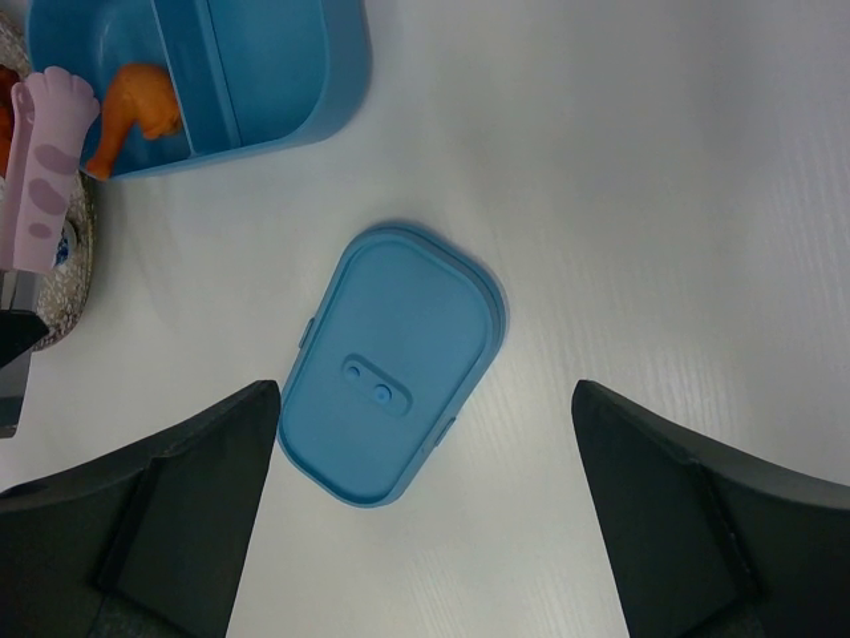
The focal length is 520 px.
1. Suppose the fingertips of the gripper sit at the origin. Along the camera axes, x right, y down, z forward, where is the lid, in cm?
(-1.3, -1.2, 14.1)
